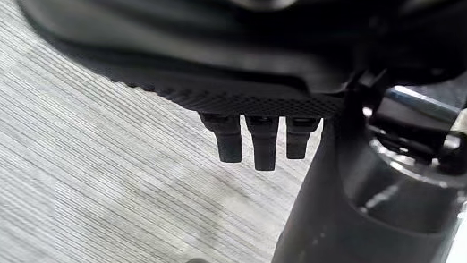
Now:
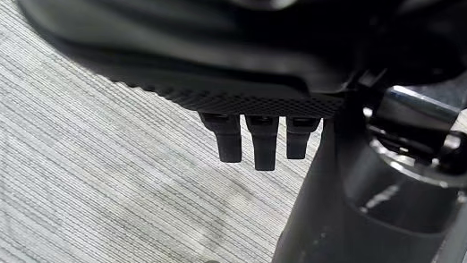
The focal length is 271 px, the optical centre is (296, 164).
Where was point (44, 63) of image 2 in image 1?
[19, 63]
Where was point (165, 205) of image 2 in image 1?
[148, 203]
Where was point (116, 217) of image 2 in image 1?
[97, 217]
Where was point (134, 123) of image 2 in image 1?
[113, 121]
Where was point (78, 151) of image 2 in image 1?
[56, 151]
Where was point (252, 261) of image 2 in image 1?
[240, 259]
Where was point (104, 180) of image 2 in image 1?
[83, 180]
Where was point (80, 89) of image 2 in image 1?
[56, 87]
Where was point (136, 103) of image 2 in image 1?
[115, 100]
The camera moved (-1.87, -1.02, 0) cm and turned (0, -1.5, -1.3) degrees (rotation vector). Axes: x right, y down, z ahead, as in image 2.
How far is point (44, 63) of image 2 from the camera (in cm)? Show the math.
Match in image 1: (19, 63)
Lens distortion: small
With the camera's turn undone = (19, 63) rotated by (0, 1.5, 1.3) degrees = (35, 60)
Parallax in x = 35 - 44 = -9 px, too small to triangulate
Depth ≈ 51.8 cm
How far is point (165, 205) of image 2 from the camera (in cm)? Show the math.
Match in image 1: (148, 203)
Lens distortion: small
With the camera's turn undone = (148, 203) rotated by (0, 1.5, 1.3) degrees = (156, 199)
Parallax in x = 156 - 165 = -9 px, too small to triangulate
Depth ≈ 54.5 cm
